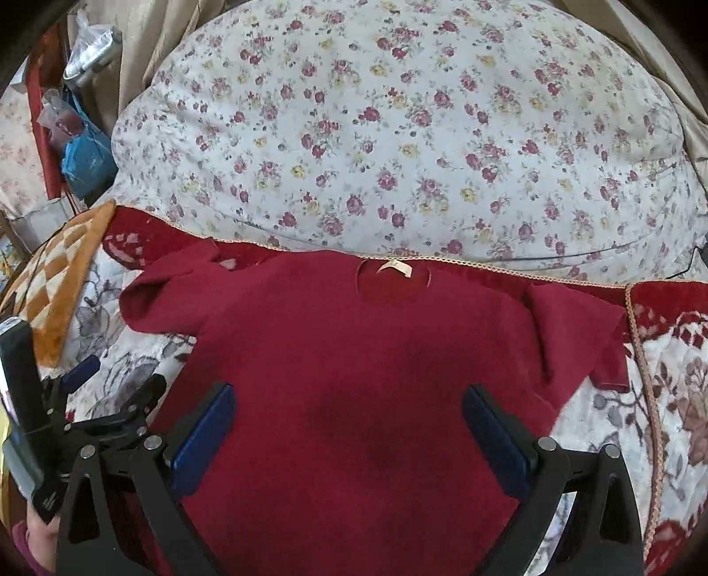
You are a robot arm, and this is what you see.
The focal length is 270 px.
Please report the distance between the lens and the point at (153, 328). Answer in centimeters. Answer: 29.4 cm.
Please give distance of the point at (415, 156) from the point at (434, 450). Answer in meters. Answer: 0.368 m.
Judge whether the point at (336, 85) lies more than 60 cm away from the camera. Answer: No.
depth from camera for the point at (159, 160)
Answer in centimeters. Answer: 44.3 cm.
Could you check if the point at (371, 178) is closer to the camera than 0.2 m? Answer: No.
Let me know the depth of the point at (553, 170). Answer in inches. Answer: 11.9 in.
